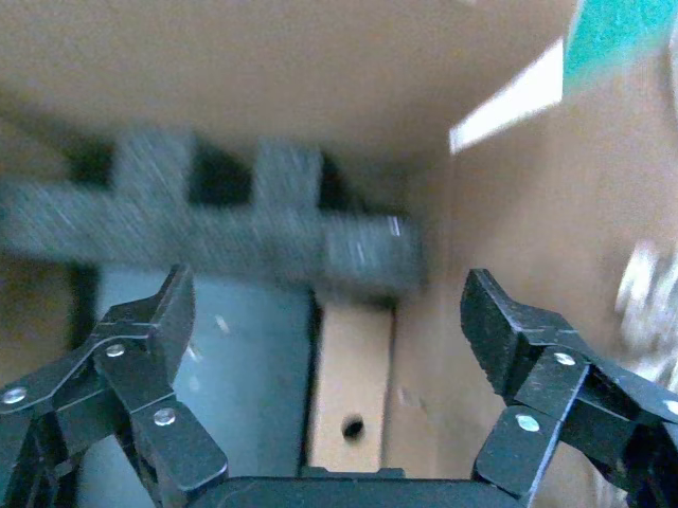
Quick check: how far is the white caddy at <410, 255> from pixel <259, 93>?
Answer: I don't see the white caddy anywhere in the frame.
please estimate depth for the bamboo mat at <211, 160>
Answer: I can't tell, because I don't see any bamboo mat.
